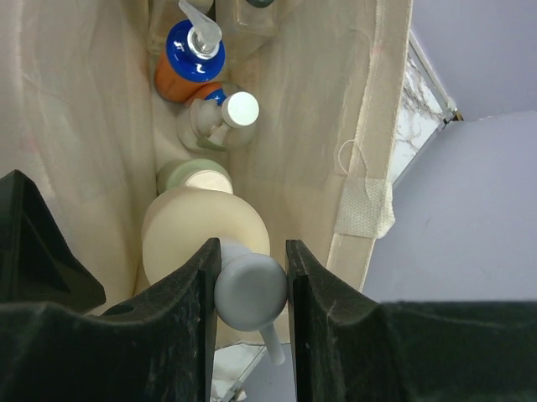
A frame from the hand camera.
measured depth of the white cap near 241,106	29.6 centimetres
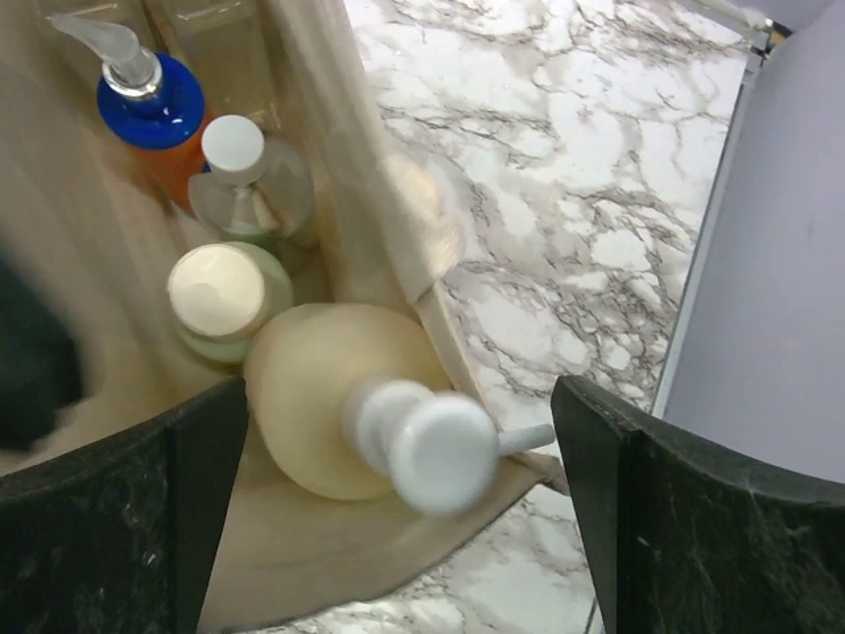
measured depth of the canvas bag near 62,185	29.8 centimetres
